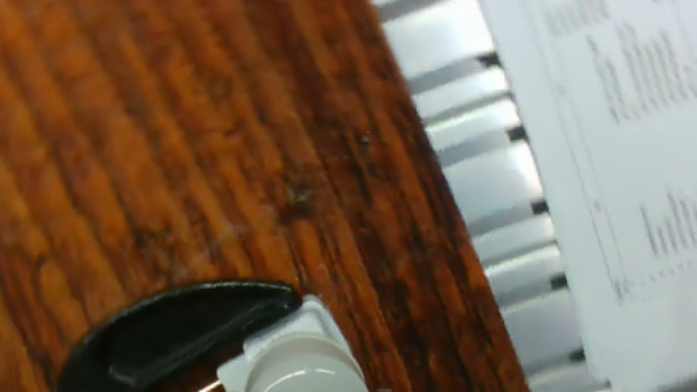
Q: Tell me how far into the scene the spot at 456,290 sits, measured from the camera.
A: The spot at 456,290 has a depth from the camera of 14.4in.
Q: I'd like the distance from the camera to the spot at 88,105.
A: The estimated depth of the spot at 88,105 from the camera is 13.9in.
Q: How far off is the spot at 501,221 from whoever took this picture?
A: In this image, the depth of the spot at 501,221 is roughly 14.5in.
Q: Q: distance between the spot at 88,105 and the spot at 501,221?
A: Measured in 3D, the distance from the spot at 88,105 to the spot at 501,221 is 8.6in.
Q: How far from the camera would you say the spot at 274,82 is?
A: Relative to the camera, the spot at 274,82 sits at a depth of 14.1in.
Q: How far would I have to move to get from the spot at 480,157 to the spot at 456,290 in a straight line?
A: The 3D distance between the spot at 480,157 and the spot at 456,290 comes to 2.7in.
